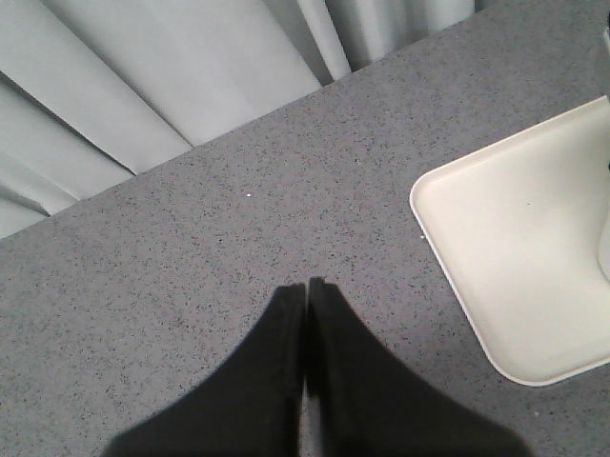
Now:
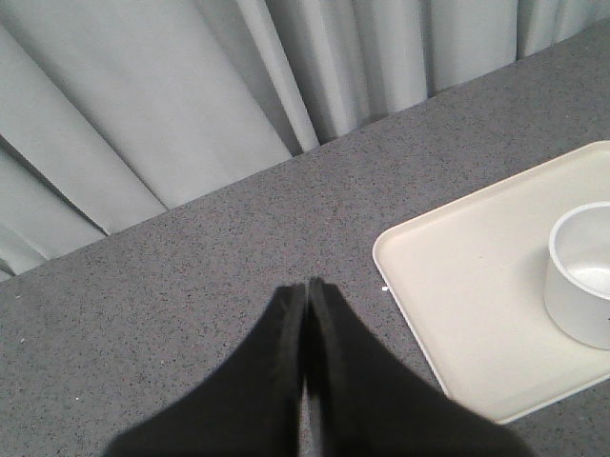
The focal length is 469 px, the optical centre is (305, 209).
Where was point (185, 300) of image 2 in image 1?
[216, 245]
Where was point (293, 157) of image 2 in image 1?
[322, 87]
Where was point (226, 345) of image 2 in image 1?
[260, 292]
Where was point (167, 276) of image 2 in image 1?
[197, 219]
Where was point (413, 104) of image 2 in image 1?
[457, 20]
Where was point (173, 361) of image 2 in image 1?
[209, 306]
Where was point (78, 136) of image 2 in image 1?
[92, 77]
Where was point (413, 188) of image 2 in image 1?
[455, 123]
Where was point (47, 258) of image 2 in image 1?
[77, 198]
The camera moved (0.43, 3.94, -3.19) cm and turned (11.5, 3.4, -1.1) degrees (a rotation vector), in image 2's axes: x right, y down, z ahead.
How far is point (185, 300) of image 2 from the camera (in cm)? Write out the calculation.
In image 1: (216, 245)
Lens distortion: small
Without the rotation = (216, 245) rotated by (-11.5, -3.4, 1.1) degrees = (181, 342)
Disparity in y = 342 - 300 = 42 px
Pixels from centre = 342 - 209 = 133 px
Depth = (focal length * move down - pixels from centre * move ahead) / disparity = (469 * 3.94 - 133 * (-3.19)) / 42 = (1847.86 - (-424.27)) / 42 = 2272.13 / 42 = 54.1 cm
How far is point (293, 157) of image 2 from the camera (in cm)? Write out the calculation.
In image 1: (322, 87)
Lens distortion: small
Without the rotation = (322, 87) rotated by (-11.5, -3.4, 1.1) degrees = (295, 184)
Disparity in y = 184 - 157 = 27 px
Pixels from centre = 184 - 209 = -25 px
Depth = (focal length * move down - pixels from centre * move ahead) / disparity = (469 * 3.94 - (-25) * (-3.19)) / 27 = (1847.86 - 79.75) / 27 = 1768.11 / 27 = 65.5 cm
